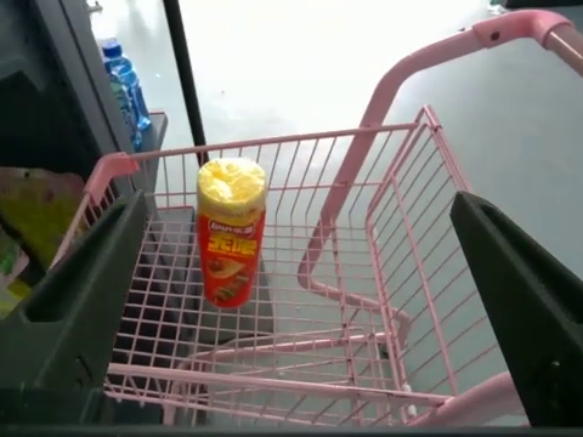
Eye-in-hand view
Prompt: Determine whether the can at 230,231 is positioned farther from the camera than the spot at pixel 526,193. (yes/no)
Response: No

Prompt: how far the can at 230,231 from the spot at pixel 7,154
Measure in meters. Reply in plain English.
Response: Between the can at 230,231 and the spot at pixel 7,154, the distance is 0.35 m.

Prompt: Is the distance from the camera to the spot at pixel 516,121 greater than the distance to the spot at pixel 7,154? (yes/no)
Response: Yes

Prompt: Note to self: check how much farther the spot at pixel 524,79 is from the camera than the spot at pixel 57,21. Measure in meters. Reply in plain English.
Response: Seen from the camera, the spot at pixel 524,79 lies further off than the spot at pixel 57,21 by about 1.60 m.

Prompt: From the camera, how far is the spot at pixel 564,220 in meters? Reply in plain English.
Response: The distance between the camera and the spot at pixel 564,220 comes out to 1.48 m.

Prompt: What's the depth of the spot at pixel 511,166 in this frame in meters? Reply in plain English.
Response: Seen from the camera, the spot at pixel 511,166 lies at a depth of 1.65 m.

